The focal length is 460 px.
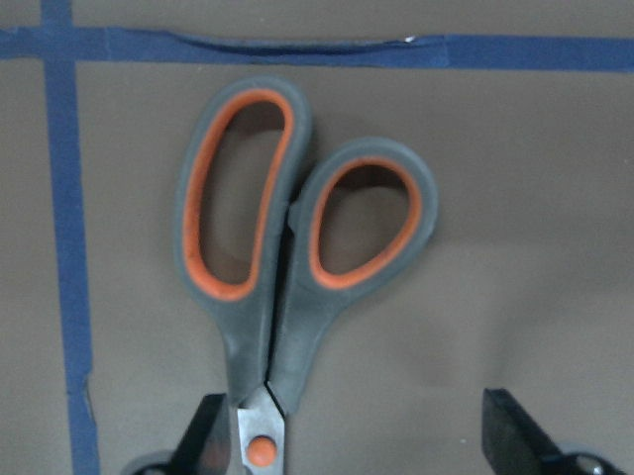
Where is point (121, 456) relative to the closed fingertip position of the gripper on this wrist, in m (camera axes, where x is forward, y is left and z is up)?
(0.003, 0.082, -0.020)

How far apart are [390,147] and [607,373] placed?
107 millimetres

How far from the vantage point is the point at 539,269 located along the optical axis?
0.150 meters

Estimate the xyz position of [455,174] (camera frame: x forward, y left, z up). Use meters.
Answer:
(0.145, -0.043, 0.020)

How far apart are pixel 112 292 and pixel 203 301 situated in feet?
0.106

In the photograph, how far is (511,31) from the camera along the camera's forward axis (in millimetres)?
138

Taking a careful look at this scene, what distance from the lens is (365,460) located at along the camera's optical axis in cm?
16.2

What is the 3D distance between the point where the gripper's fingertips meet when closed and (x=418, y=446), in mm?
27

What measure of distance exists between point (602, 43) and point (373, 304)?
10.6 centimetres

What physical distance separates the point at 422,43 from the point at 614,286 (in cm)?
10.0

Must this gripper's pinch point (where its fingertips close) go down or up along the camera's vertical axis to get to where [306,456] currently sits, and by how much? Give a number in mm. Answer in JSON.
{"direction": "down", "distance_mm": 19}

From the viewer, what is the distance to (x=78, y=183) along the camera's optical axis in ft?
0.482

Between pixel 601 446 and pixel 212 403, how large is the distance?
0.442 ft

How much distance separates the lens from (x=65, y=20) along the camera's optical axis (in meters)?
0.139

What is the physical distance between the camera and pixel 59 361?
157mm

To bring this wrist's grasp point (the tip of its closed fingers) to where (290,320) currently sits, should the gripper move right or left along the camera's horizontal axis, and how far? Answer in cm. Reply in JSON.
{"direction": "left", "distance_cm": 2.1}

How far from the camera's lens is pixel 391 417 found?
6.27 inches

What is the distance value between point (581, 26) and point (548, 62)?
1.4 centimetres

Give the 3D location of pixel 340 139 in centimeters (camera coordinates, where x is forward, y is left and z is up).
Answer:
(14.4, -0.7, 3.1)

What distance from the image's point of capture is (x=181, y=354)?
15.7 centimetres

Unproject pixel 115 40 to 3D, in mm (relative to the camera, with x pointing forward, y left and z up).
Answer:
(139, 62, 61)

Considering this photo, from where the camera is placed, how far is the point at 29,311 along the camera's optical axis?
154 millimetres
